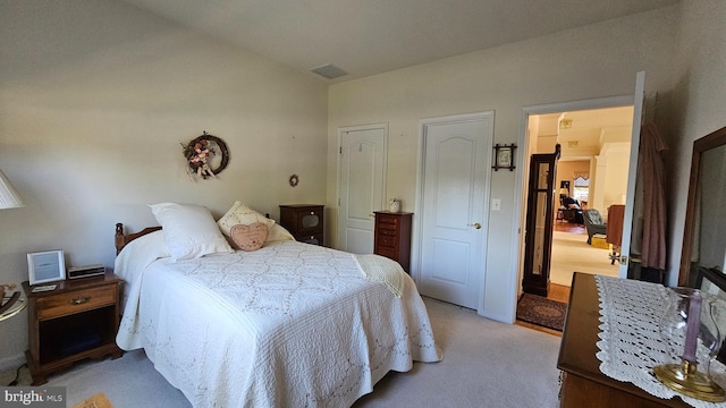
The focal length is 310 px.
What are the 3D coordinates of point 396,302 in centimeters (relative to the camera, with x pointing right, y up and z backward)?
(23, -67, -211)

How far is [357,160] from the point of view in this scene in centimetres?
418

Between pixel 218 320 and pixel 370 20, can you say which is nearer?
pixel 218 320

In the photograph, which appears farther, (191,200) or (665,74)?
(191,200)

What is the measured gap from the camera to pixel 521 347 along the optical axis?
103 inches

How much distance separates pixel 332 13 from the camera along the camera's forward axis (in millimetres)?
2535

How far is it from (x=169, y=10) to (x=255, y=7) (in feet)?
2.51

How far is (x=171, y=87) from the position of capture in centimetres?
280

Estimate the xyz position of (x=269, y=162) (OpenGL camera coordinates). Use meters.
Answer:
(-1.11, 0.49, -3.68)

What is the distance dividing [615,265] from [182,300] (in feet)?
21.9

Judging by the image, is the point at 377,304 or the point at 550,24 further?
the point at 550,24

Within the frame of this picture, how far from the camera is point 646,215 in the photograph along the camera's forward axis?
6.70ft

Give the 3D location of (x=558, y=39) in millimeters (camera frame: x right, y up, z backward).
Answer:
(1731, 1460, -2740)

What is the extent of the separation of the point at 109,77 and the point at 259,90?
1380mm

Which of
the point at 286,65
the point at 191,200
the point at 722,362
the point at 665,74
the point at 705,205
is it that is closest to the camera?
the point at 722,362

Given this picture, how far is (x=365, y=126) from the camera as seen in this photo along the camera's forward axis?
404 centimetres

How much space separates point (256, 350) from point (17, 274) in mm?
2084

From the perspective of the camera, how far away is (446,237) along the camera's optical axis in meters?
3.53

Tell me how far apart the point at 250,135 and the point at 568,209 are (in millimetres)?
11775

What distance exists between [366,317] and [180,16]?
294 cm

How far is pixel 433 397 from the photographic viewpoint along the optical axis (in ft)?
6.48

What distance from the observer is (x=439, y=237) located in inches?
141

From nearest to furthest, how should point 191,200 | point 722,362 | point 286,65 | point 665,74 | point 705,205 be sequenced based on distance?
point 722,362 < point 705,205 < point 665,74 < point 191,200 < point 286,65
